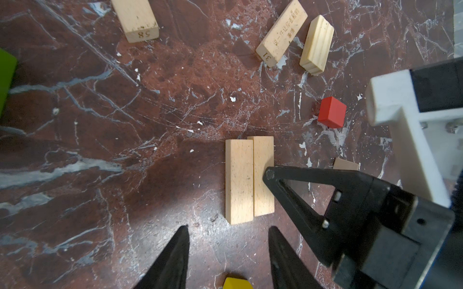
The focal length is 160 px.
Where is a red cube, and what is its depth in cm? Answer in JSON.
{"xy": [331, 112], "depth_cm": 20.7}
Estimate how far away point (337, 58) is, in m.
0.23
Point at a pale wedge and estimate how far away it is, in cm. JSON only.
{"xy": [316, 45], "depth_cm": 19.8}
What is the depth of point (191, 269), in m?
0.15
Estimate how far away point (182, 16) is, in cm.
14.9
